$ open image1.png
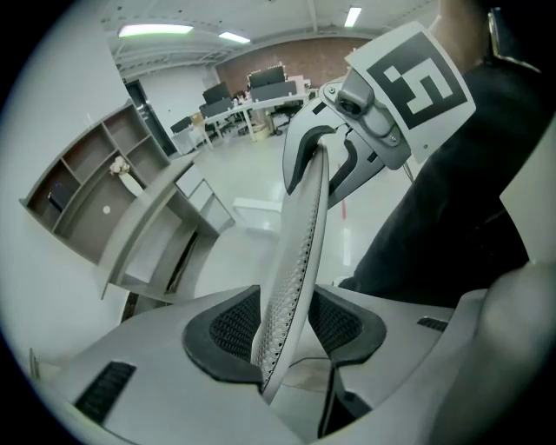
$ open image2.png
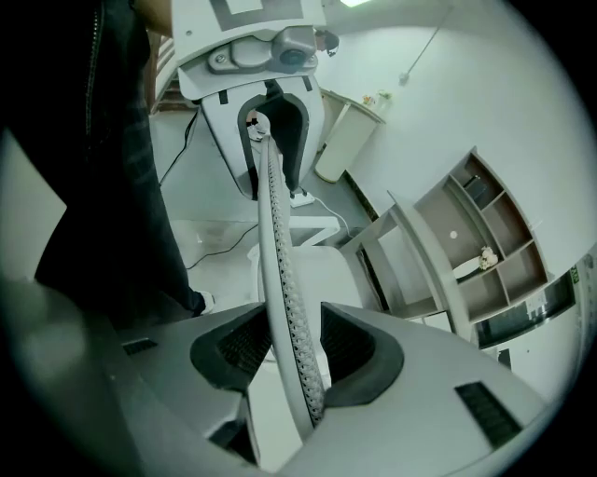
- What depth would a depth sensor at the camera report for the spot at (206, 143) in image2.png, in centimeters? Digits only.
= 99
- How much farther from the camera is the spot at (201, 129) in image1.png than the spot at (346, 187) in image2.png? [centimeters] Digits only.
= 100
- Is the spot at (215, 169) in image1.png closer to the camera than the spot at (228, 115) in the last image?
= no
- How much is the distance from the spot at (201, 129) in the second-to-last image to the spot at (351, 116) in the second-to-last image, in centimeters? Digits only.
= 363
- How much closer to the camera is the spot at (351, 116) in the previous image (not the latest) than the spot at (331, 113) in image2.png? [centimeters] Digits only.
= 115
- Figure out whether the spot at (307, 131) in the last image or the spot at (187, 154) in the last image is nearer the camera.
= spot at (307, 131) in the last image
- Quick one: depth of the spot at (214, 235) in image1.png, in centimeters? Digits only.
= 110
